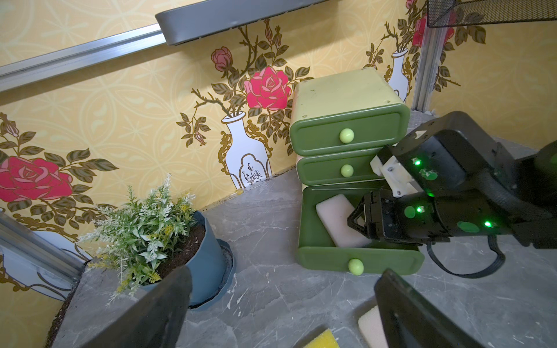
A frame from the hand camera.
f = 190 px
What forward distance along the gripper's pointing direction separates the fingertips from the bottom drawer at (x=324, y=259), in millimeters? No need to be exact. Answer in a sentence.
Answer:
It's 151 millimetres.
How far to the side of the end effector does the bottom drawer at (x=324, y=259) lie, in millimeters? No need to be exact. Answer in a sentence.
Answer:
I'd say 70 millimetres to the right.
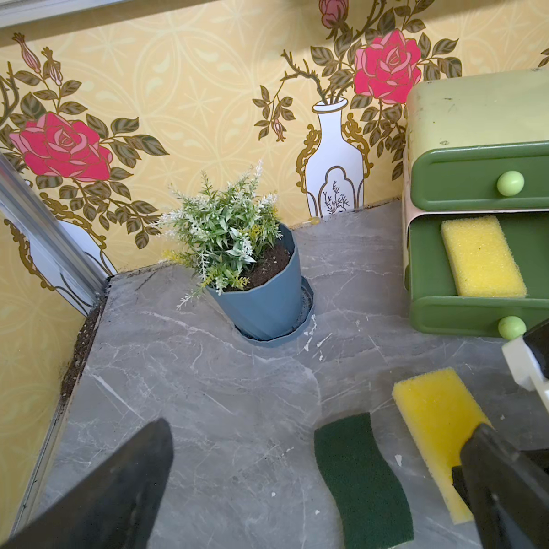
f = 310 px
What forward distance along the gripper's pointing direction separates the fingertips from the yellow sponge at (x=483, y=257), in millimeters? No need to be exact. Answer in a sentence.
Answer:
It's 235 millimetres.
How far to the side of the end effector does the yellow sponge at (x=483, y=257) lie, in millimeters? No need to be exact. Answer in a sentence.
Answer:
I'd say 184 millimetres to the right.
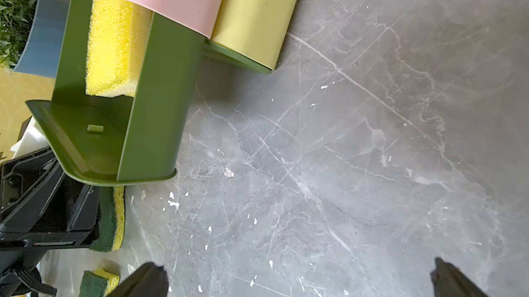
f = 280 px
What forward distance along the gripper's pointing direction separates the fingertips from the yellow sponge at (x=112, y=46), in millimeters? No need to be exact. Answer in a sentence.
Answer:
It's 159 millimetres.
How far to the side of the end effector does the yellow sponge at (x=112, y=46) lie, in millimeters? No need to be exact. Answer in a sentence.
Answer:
I'd say 142 millimetres to the left.
